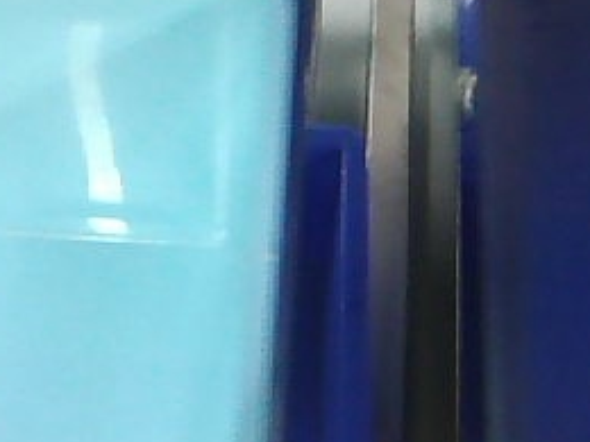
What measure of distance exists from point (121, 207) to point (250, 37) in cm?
5.6

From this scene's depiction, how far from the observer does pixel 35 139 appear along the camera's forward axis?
0.871 ft

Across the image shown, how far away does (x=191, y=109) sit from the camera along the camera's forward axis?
0.27m

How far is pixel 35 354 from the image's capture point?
281mm

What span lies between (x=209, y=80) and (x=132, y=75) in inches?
0.77

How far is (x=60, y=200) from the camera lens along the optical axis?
0.28 metres

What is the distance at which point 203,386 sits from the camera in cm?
28.5

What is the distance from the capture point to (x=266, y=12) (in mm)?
263

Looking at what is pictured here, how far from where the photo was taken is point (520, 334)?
281 millimetres

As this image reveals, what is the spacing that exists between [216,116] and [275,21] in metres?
0.03

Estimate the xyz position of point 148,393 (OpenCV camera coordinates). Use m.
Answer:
(-0.037, 0.044, 0.280)

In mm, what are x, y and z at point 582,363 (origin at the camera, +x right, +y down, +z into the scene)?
(69, 35, 276)

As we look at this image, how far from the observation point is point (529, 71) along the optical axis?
1.053 ft

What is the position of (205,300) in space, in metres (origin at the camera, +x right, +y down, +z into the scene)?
(-0.024, 0.021, 0.298)

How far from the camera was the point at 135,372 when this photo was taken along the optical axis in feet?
0.92
